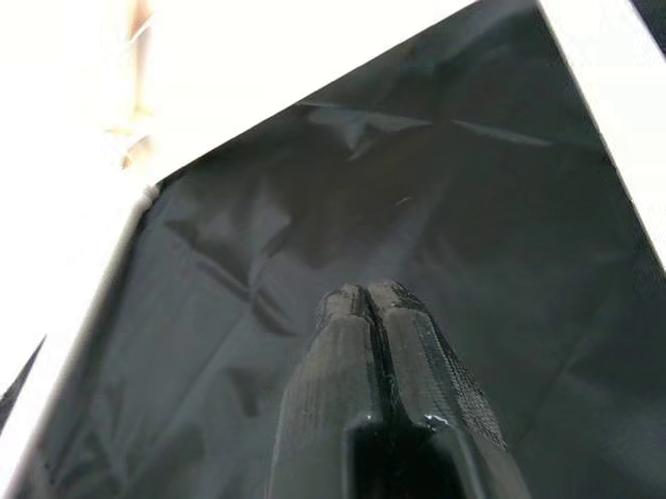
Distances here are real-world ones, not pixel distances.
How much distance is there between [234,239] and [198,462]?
181mm

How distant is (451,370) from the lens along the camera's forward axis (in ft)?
0.216

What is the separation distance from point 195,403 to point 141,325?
11.4 cm

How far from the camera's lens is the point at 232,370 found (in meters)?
0.326

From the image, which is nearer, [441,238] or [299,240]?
[441,238]

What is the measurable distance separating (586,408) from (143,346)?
35.2 cm

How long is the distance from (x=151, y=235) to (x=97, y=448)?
206 millimetres

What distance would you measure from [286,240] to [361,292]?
266 millimetres

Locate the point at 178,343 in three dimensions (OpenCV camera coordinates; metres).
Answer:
(-0.138, 0.085, 0.368)

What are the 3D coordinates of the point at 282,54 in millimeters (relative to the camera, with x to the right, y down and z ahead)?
(-42, -147, 324)

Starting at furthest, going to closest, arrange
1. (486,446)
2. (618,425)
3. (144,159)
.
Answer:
1. (144,159)
2. (618,425)
3. (486,446)

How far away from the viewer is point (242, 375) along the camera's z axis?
319 mm

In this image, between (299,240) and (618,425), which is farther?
(299,240)

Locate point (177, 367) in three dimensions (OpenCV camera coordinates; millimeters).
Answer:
(-135, 102, 357)

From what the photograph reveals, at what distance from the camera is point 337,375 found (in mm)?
64

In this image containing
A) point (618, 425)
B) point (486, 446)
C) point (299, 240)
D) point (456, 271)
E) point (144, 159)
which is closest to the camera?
point (486, 446)

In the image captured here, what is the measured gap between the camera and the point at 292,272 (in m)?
0.333

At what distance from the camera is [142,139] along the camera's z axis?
1.321 ft

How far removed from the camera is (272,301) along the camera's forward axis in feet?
1.091

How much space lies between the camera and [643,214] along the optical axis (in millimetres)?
182

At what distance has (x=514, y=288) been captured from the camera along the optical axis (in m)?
0.250

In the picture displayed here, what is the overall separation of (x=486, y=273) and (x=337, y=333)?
0.210m

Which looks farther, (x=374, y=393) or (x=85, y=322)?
(x=85, y=322)
